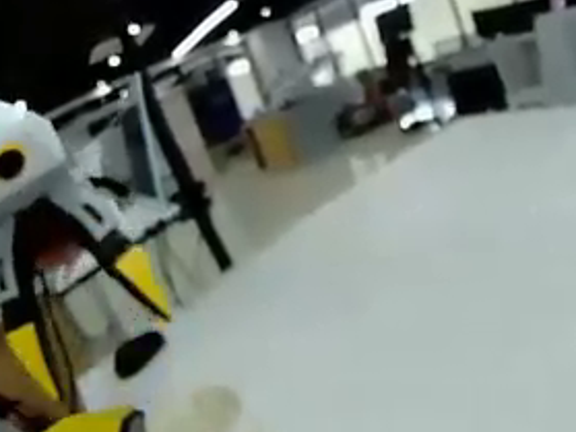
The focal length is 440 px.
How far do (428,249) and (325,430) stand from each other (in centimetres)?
30.9

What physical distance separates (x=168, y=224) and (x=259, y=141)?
472.6 centimetres

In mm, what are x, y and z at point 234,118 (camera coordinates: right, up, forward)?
(-739, 1271, 5715)

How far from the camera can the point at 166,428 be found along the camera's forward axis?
0.840 feet

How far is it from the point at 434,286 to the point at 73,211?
1.265ft

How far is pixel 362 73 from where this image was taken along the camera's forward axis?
5.551 m

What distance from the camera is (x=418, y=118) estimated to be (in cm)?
504.8

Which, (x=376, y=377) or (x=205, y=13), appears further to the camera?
(x=205, y=13)

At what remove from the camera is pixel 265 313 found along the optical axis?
0.600 m

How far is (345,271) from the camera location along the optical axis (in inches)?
24.19

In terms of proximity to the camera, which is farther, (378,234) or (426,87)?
(426,87)

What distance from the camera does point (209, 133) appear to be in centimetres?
578.4

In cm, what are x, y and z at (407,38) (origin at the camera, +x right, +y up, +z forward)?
(130.6, 207.4, 465.6)

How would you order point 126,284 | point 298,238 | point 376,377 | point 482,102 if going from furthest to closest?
point 482,102 > point 298,238 > point 376,377 > point 126,284

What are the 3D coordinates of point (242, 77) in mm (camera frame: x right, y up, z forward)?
(-654, 1818, 5634)

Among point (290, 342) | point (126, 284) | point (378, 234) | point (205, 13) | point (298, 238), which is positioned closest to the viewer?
point (126, 284)

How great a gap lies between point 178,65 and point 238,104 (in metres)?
0.996

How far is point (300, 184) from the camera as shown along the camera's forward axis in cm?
458.1

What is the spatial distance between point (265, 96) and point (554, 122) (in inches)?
203.98

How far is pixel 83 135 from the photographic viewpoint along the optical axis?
5.753 metres

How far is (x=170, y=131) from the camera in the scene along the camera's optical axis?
90.1cm

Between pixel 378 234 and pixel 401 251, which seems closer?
pixel 401 251

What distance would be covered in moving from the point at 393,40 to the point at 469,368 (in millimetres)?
4968
